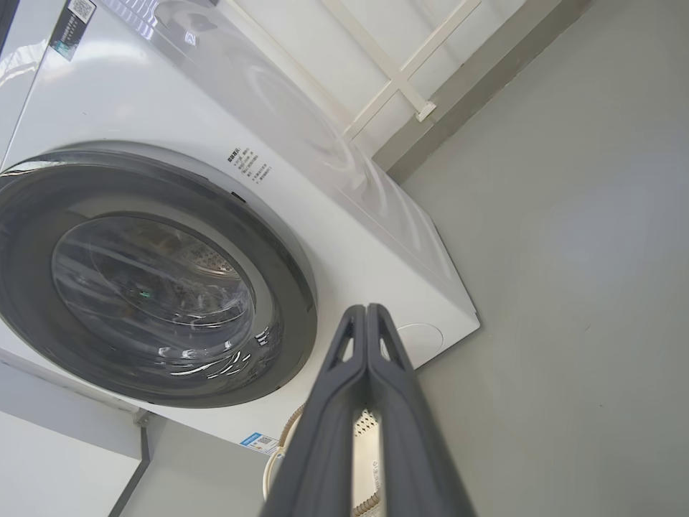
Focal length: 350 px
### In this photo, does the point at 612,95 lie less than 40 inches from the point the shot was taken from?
Yep

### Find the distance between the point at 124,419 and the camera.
71.0 inches

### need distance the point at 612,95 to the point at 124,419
91.4 inches

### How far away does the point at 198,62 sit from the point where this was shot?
16.2 inches

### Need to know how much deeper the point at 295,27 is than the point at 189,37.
24.6 inches

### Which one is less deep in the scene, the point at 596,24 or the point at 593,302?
The point at 593,302

